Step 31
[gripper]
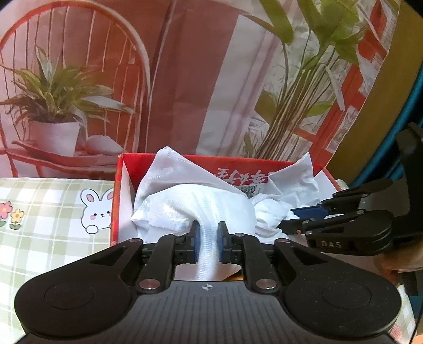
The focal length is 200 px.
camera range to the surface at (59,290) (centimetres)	4
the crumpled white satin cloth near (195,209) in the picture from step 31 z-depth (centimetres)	16
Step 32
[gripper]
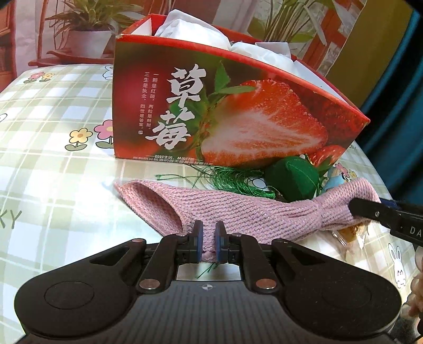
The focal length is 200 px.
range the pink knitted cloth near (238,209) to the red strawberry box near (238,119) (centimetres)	8
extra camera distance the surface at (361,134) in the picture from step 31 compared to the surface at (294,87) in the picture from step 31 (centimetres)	13
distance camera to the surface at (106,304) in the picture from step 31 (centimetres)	4
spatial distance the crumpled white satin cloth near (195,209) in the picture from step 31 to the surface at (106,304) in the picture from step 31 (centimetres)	12
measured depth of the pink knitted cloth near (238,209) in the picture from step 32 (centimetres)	16
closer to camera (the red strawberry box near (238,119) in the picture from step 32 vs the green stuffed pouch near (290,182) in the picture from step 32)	red strawberry box
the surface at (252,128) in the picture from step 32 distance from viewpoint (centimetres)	19
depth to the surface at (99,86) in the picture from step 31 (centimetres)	29
